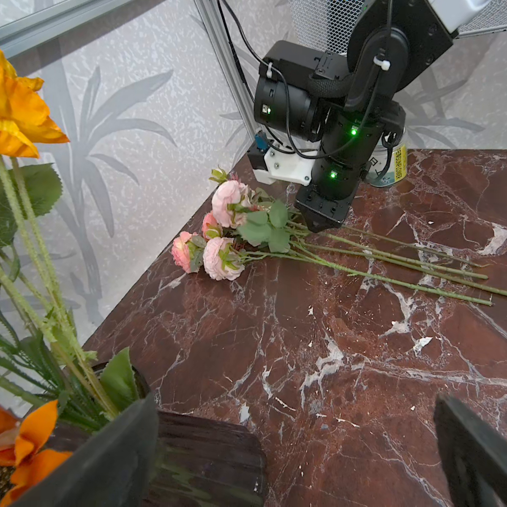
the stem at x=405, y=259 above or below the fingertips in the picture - above
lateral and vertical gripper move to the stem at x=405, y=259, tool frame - right by 172 millimetres and down by 123 millimetres
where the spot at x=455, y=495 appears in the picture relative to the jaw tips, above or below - below
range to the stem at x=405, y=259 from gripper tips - 391 millimetres
